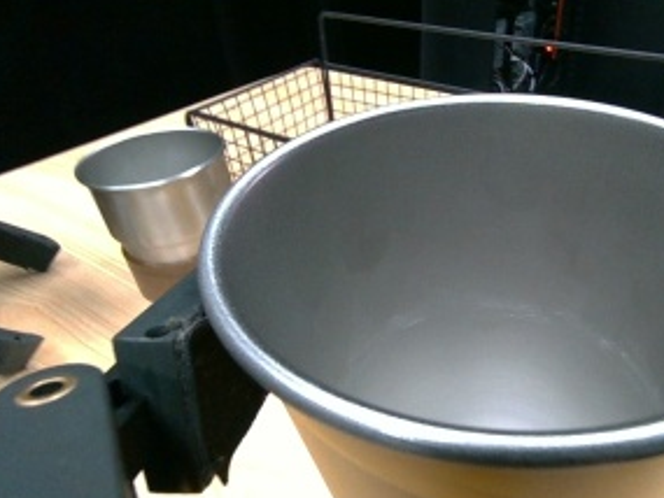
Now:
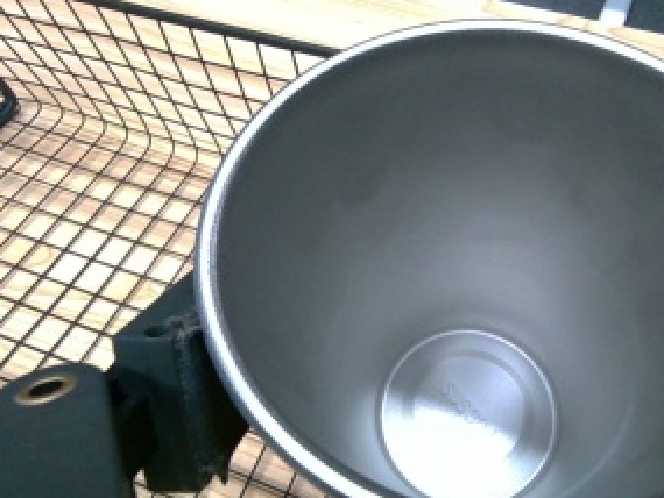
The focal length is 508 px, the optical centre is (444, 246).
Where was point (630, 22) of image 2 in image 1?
out of view
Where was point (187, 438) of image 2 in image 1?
on the gripper
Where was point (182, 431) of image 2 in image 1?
on the gripper
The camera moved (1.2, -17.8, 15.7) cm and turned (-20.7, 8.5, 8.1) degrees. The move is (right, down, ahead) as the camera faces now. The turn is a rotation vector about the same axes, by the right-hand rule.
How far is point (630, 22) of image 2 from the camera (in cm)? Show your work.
Match in image 1: out of view, so can't triangulate
Depth by eye ≈ 135.3 cm
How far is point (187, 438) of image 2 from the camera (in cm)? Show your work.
Match in image 1: it moves with the camera, so can't triangulate
Depth by eye ≈ 6.8 cm
